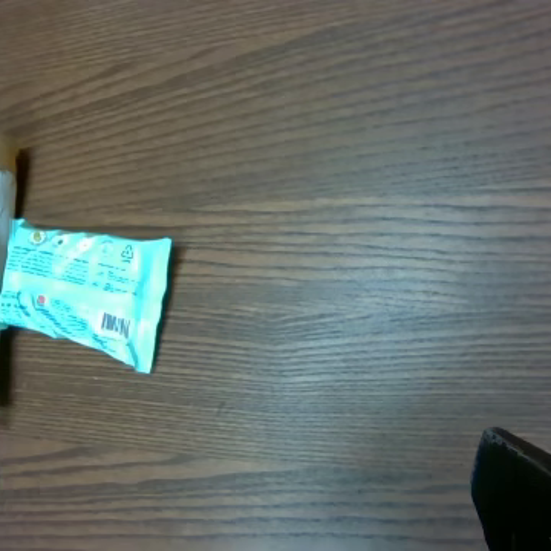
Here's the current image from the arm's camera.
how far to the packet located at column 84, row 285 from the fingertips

25.8 centimeters.

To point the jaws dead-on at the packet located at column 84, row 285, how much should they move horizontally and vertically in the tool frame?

Left: 9.9 centimeters / down: 7.4 centimeters.

